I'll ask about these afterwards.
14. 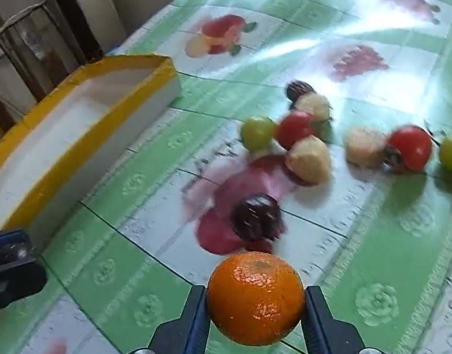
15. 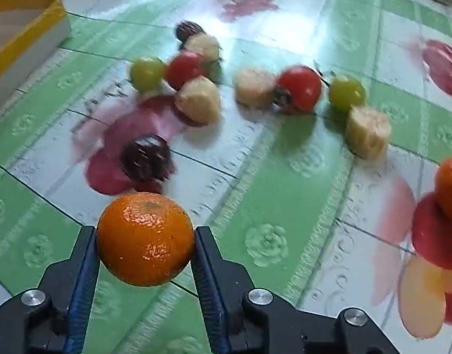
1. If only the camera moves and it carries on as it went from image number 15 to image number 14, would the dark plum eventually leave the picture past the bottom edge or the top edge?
the bottom edge
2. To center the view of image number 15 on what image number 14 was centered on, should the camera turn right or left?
left
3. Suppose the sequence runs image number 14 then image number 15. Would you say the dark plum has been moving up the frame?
yes
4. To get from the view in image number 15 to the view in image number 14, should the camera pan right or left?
left
